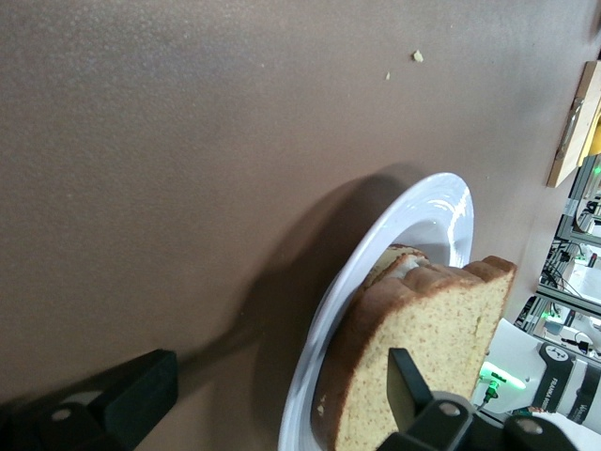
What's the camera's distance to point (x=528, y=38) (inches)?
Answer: approx. 14.1 in
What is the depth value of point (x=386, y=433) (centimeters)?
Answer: approx. 20.3 cm
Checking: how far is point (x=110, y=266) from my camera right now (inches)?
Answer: approx. 4.4 in
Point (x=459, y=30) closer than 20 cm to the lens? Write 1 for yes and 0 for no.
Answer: 0
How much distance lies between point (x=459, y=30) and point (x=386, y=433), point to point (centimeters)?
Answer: approx. 25.8 cm
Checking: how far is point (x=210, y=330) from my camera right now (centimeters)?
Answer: approx. 15.3 cm
